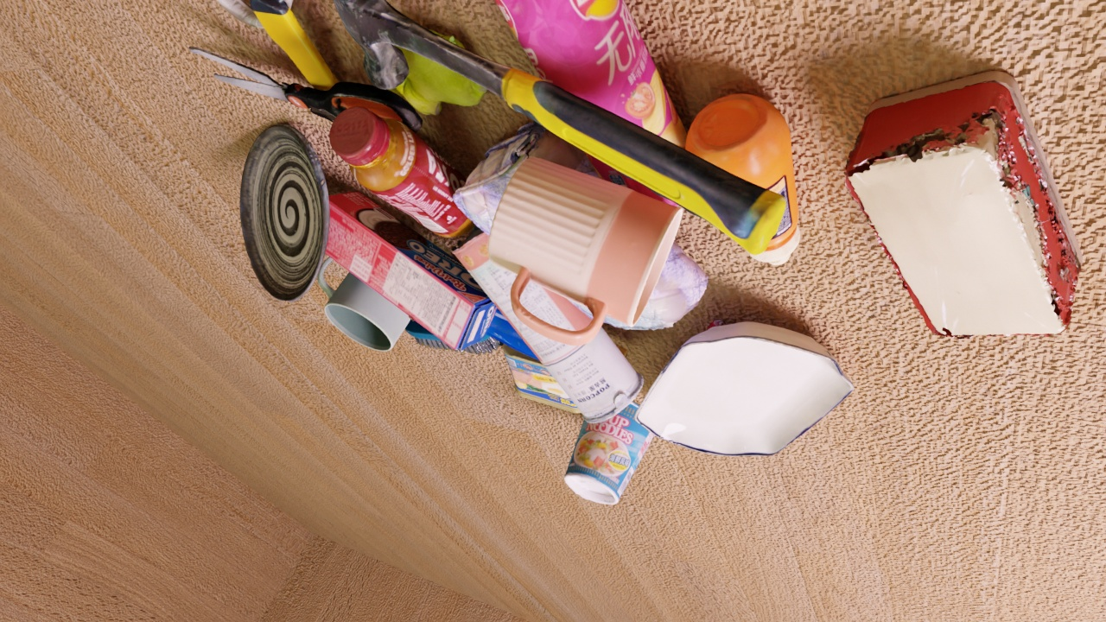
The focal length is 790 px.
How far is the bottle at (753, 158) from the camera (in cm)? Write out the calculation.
Edge pixels: (709, 102), (798, 244)
True span across the view ≈ 11.6 cm
Span in the image = √((798 - 709)² + (244 - 102)²) = 168 px
Depth = focal length × true span / span in the image = 790 × 11.6 / 168 = 54.5 cm
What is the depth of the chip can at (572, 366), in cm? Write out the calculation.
Edge pixels: (482, 233), (622, 410)
True span across the view ≈ 21.3 cm
Span in the image = √((622 - 482)² + (410 - 233)²) = 226 px
Depth = focal length × true span / span in the image = 790 × 21.3 / 226 = 74.5 cm
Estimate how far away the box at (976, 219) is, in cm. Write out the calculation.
Edge pixels: (915, 90), (1008, 335)
True span across the view ≈ 15.8 cm
Span in the image = √((1008 - 915)² + (335 - 90)²) = 262 px
Depth = focal length × true span / span in the image = 790 × 15.8 / 262 = 47.6 cm
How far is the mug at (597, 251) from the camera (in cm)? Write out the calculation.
Edge pixels: (496, 208), (660, 273)
True span across the view ≈ 11.6 cm
Span in the image = √((660 - 496)² + (273 - 208)²) = 176 px
Depth = focal length × true span / span in the image = 790 × 11.6 / 176 = 52.1 cm
